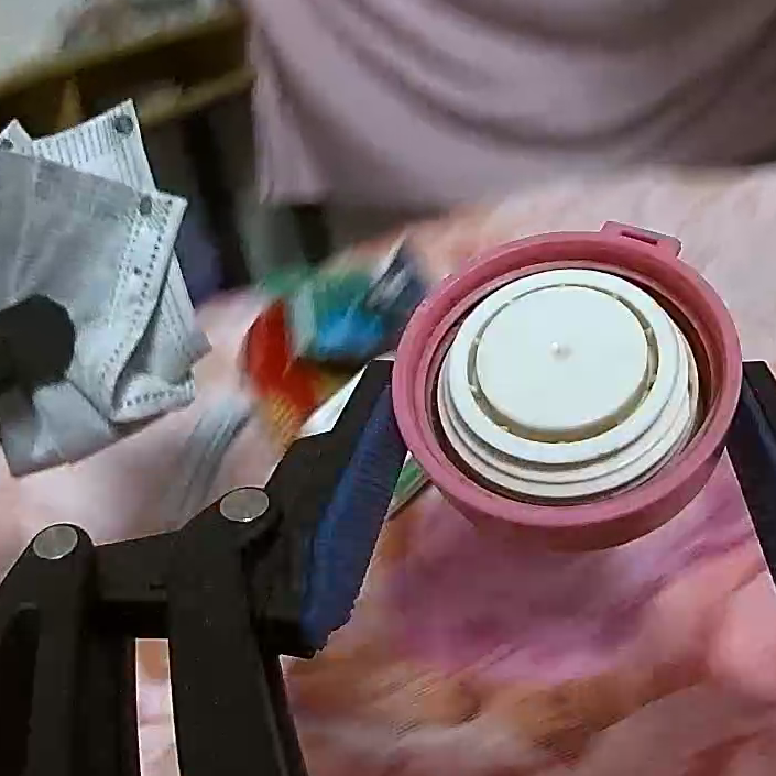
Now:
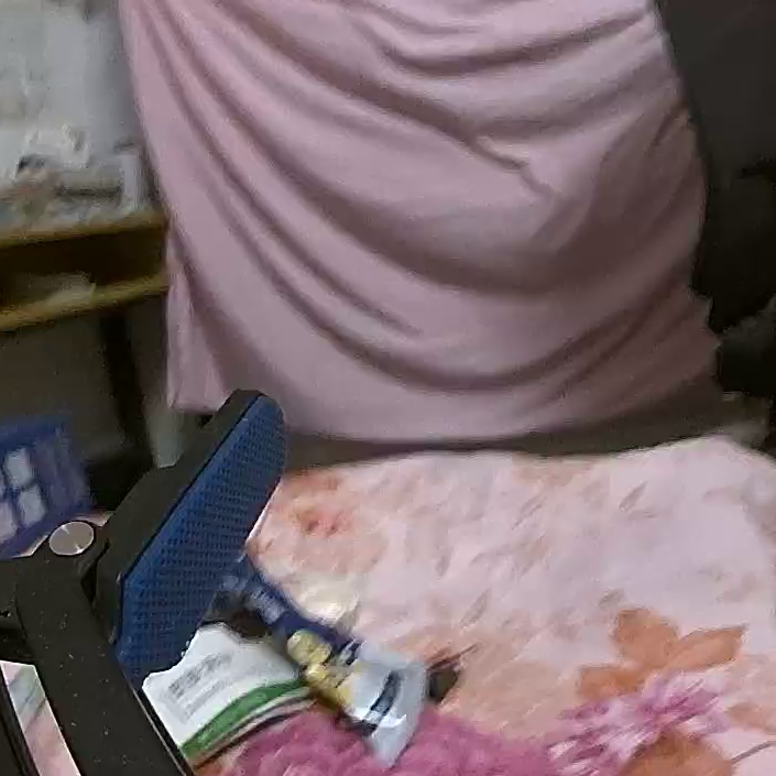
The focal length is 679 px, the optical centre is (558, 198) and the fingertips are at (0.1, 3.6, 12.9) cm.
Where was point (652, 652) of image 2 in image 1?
out of view
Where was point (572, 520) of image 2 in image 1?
[734, 229]
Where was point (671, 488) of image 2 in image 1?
out of view
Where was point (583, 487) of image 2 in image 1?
[736, 201]
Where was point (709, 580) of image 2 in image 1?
out of view
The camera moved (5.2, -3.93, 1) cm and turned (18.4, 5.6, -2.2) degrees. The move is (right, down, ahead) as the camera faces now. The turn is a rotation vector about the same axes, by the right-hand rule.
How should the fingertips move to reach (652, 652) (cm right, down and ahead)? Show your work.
Same point in image 1: out of view, so can't triangulate
Depth ≈ 22.2 cm
Right of the camera ≈ 3.7 cm
Down from the camera ≈ 17.9 cm
From the fingertips = (right, down, depth) - fingertips = (3.7, 17.9, 22.2) - (0.1, 3.6, 12.9) = (3.6, 14.3, 9.3) cm
Between the fingers? no
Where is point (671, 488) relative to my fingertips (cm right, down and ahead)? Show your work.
Same point in image 1: out of view, so can't triangulate
Depth ≈ 34.6 cm
Right of the camera ≈ 6.3 cm
Down from the camera ≈ 15.9 cm
From the fingertips = (right, down, depth) - fingertips = (6.3, 15.9, 34.6) - (0.1, 3.6, 12.9) = (6.2, 12.3, 21.7) cm
Between the fingers? no
